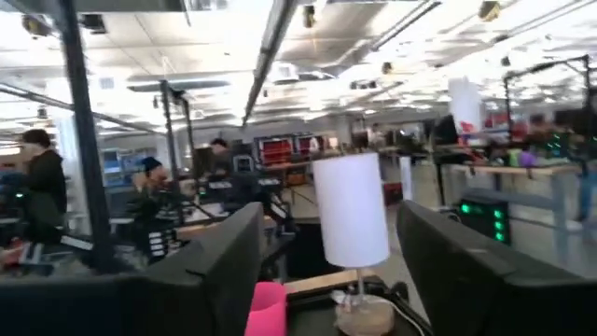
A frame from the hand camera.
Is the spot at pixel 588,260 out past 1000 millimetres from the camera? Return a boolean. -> true
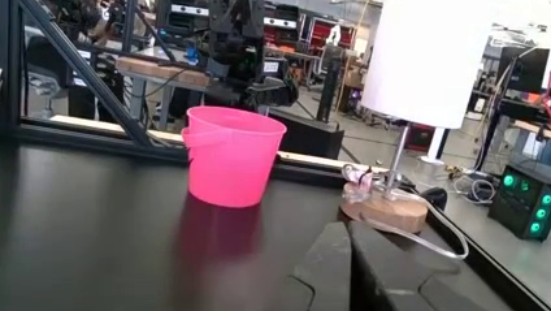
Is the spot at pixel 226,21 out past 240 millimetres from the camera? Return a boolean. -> true
